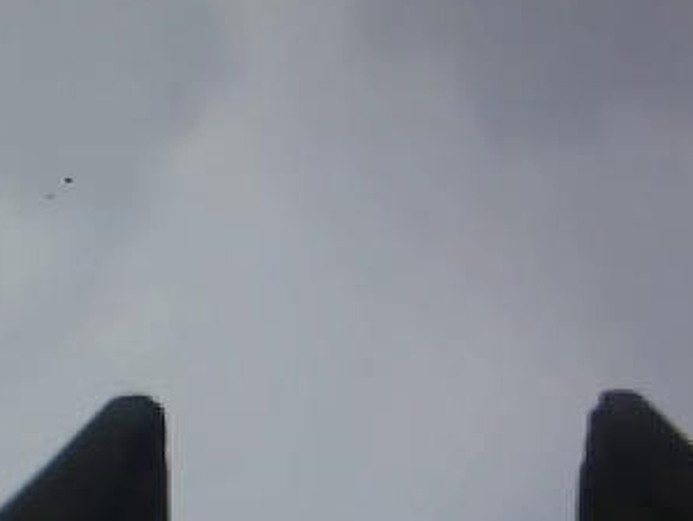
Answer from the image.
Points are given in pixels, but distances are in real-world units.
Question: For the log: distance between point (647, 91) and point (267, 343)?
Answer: 3.9 inches

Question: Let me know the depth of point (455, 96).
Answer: 9.4 inches

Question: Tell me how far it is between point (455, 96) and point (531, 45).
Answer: 0.8 inches

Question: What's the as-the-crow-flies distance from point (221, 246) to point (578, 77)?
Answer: 3.3 inches

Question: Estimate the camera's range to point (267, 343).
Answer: 9.5 inches

